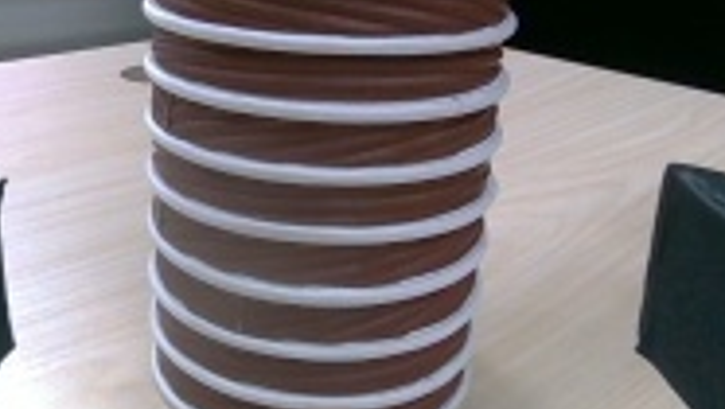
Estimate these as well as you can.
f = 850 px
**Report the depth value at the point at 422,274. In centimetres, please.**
19.4 centimetres.

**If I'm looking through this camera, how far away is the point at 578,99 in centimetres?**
52.7 centimetres.

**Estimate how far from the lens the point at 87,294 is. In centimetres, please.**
26.7 centimetres.

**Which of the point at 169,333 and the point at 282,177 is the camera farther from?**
The point at 169,333.

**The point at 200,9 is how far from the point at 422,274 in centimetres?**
7.6 centimetres.

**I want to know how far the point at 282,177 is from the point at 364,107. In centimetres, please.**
2.2 centimetres.

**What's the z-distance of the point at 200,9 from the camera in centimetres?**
17.2 centimetres.

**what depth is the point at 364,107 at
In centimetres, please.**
17.1 centimetres.

